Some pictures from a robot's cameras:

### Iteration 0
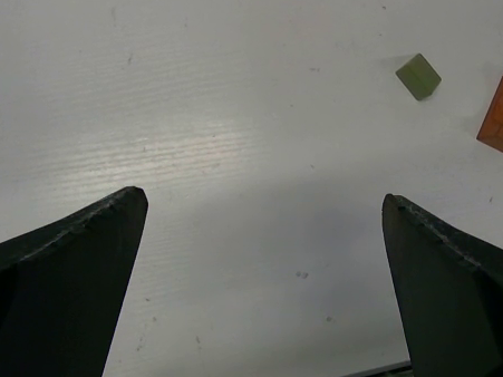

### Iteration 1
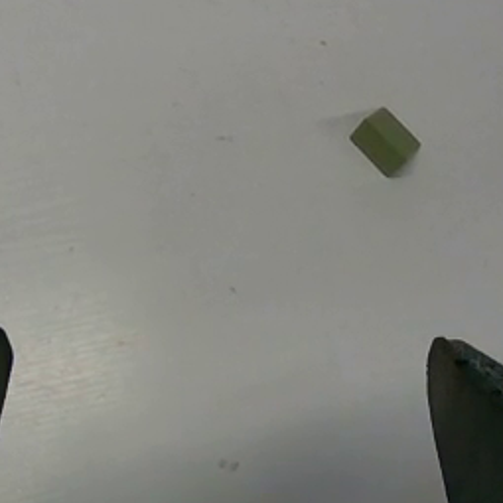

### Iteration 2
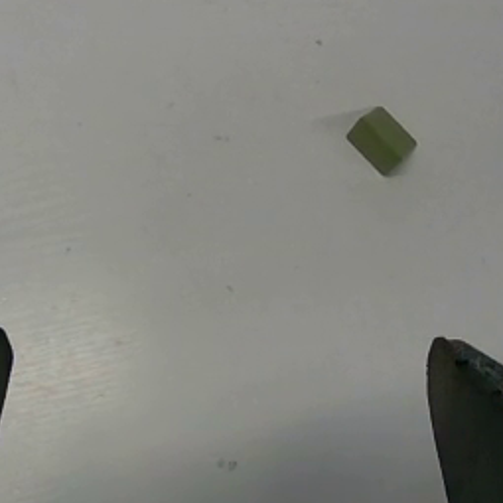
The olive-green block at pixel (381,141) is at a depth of 16 inches.
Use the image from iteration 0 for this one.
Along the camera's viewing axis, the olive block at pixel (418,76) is 14 inches out.
